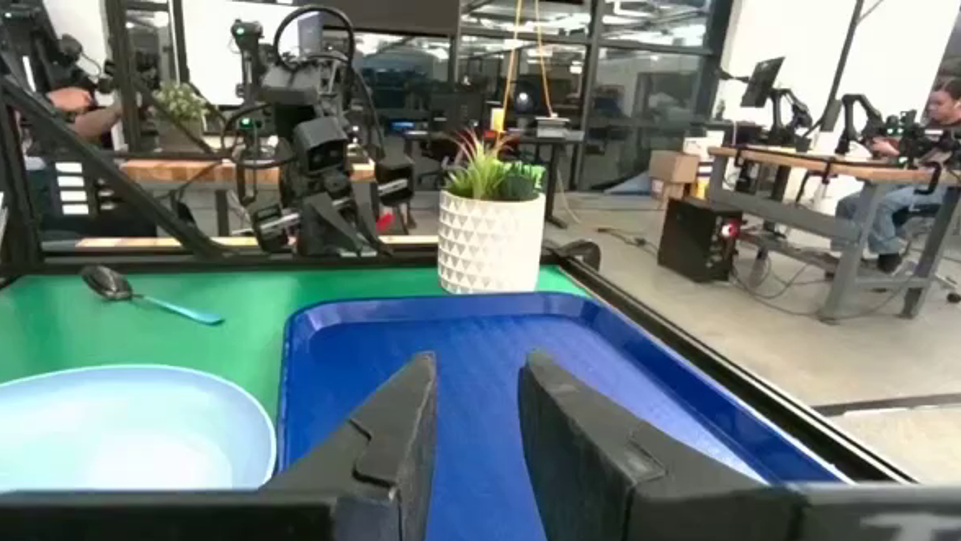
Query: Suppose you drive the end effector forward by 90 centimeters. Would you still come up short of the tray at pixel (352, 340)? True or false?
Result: False.
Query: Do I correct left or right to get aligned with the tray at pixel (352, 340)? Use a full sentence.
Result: With respect to the fingers, the tray at pixel (352, 340) is located on the left.
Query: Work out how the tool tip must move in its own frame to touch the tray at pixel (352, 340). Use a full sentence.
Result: The fingertips will meet the tray at pixel (352, 340) after a gripper-frame move of 9.9 centimeters left, 17.6 centimeters down and 38.6 centimeters forward.
